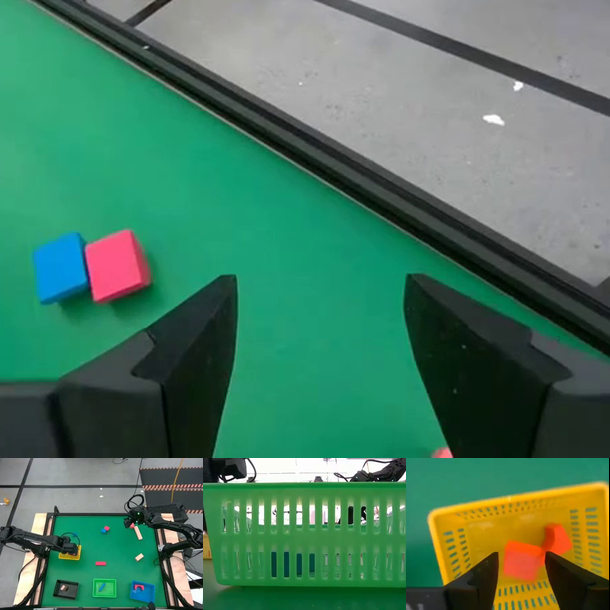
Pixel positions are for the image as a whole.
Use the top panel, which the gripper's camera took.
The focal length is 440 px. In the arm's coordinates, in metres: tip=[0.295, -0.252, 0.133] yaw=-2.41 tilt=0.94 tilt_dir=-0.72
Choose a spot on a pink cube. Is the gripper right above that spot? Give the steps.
Pink cube: at (116, 265)
Spot straight below the gripper: (338, 398)
Gap right in the picture ≈ -0.123 m
Gap up in the picture ≈ 0.070 m
Picture right, in the arm's axes = (cos(yaw), sin(yaw)) = (cos(-2.41), sin(-2.41)) = (-0.744, -0.668)
Picture up, in the arm's axes = (-sin(yaw), cos(yaw)) = (0.668, -0.744)
Move = gap right × picture right + gap up × picture up = -0.123 × (-0.744, -0.668) + 0.070 × (0.668, -0.744) = (0.138, 0.030) m
New position = tip + move = (0.295, -0.252) + (0.138, 0.030) = (0.433, -0.222) m
Length of the move = √(0.138² + 0.030²) = 0.141 m
Lined up (within 0.02 m)? 0.141 ≥ 0.02, so no
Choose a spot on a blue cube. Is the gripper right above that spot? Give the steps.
Blue cube: at (58, 269)
Spot straight below the gripper: (338, 398)
Gap right in the picture ≈ -0.161 m
Gap up in the picture ≈ 0.071 m
Picture right, in the arm's axes = (cos(yaw), sin(yaw)) = (cos(-2.41), sin(-2.41)) = (-0.744, -0.668)
Picture up, in the arm's axes = (-sin(yaw), cos(yaw)) = (0.668, -0.744)
Move = gap right × picture right + gap up × picture up = -0.161 × (-0.744, -0.668) + 0.071 × (0.668, -0.744) = (0.167, 0.055) m
New position = tip + move = (0.295, -0.252) + (0.167, 0.055) = (0.462, -0.197) m
Length of the move = √(0.167² + 0.055²) = 0.176 m
Lined up (within 0.02 m)? 0.176 ≥ 0.02, so no
